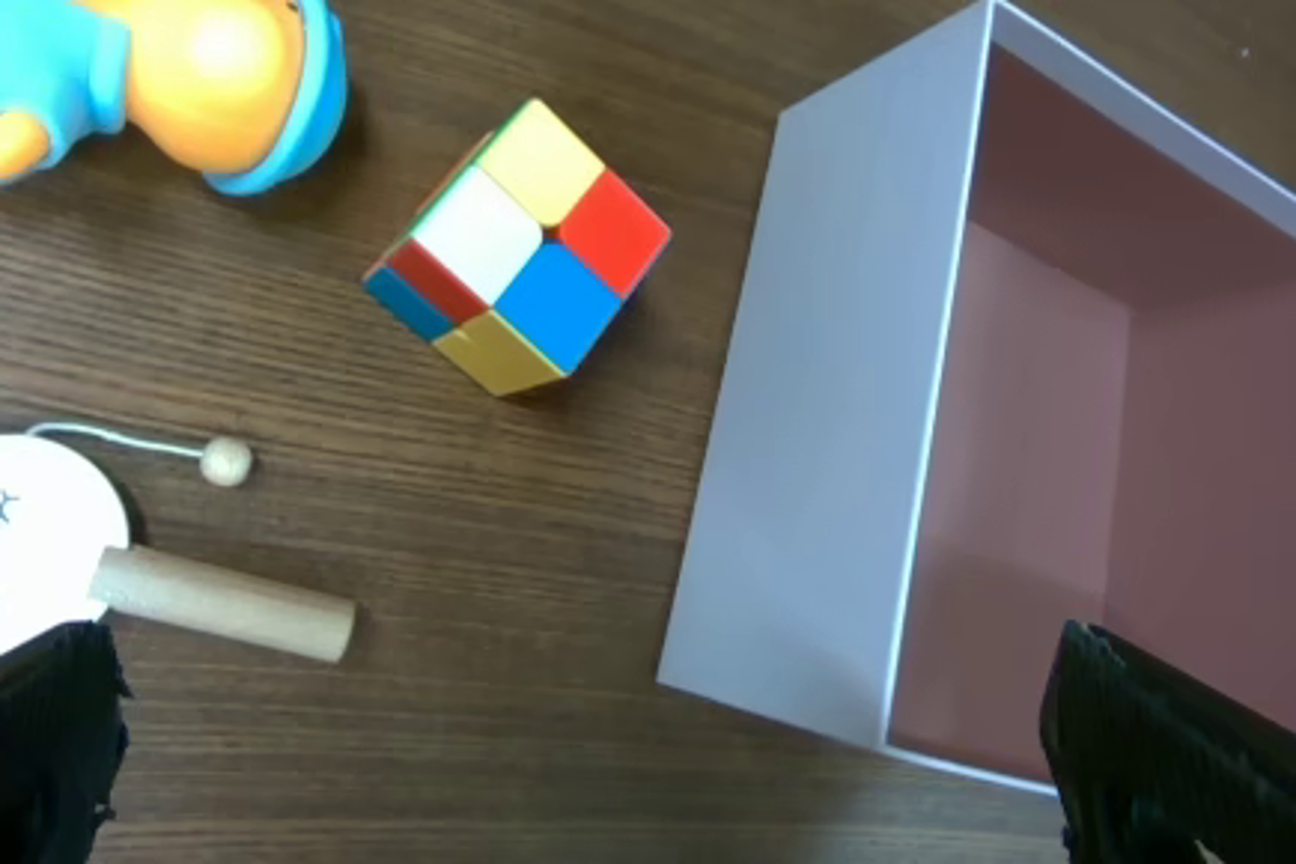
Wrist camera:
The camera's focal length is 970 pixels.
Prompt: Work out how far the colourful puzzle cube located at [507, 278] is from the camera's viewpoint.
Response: 22.7 cm

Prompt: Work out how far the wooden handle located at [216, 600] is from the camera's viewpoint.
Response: 21.9 cm

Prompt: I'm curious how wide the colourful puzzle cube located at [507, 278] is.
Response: 5.2 cm

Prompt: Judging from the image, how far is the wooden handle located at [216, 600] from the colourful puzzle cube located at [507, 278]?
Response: 9.9 cm

